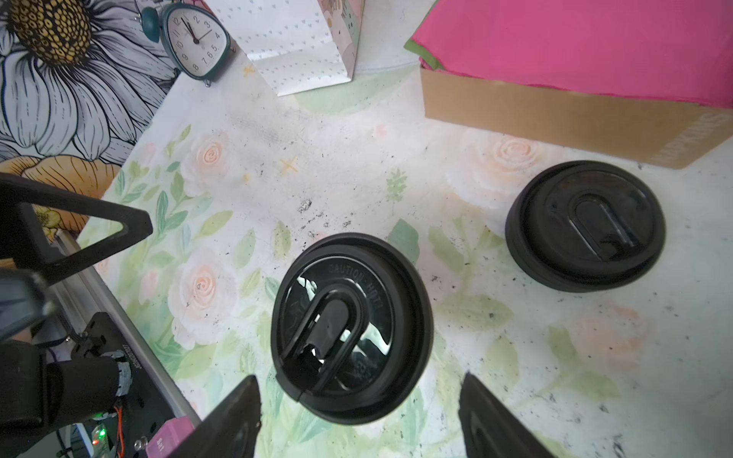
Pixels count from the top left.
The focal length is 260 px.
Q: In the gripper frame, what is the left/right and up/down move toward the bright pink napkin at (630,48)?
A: right 19.6 cm, up 12.1 cm
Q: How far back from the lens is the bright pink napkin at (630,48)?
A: about 18.8 cm
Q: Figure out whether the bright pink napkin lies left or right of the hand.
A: right
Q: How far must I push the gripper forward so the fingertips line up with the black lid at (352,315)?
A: about 3.4 cm
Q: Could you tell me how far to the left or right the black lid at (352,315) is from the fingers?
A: left 0.4 cm
